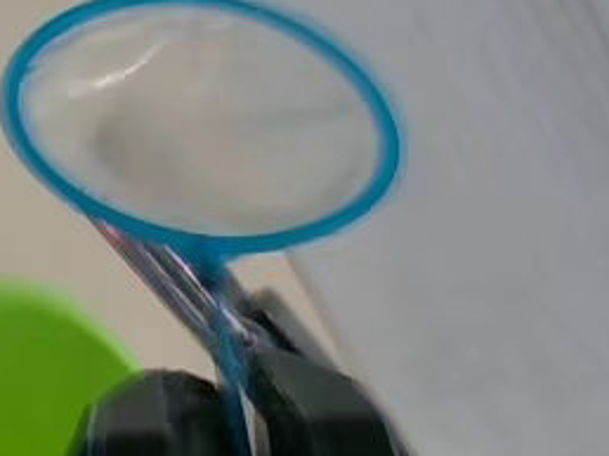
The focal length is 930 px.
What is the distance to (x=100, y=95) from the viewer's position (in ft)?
0.57

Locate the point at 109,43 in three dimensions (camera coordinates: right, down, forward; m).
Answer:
(-0.038, -0.036, 0.180)

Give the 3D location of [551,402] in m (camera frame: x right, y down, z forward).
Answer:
(0.178, 0.130, 0.710)

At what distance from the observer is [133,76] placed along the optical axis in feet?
0.58

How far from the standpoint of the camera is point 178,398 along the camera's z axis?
7.6cm

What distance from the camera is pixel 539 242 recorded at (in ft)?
2.25

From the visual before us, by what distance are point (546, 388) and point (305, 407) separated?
26.35 inches

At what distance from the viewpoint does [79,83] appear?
0.17 meters

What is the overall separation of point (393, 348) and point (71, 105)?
22.83 inches

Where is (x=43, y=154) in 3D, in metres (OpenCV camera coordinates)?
(-0.046, -0.013, 0.160)

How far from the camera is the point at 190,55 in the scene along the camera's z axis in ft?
0.63

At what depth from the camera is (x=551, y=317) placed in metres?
0.70

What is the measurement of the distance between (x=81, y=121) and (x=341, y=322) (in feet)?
1.89

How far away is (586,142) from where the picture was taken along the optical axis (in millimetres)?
666

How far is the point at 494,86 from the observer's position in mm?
671
